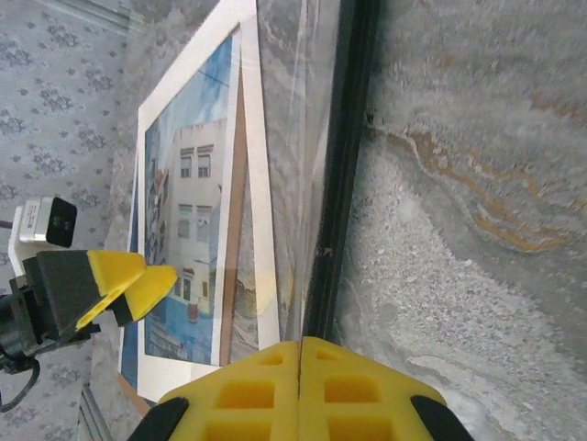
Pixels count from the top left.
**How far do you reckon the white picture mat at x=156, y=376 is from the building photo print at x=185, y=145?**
26.8 cm

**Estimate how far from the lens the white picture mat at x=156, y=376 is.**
41.5 cm

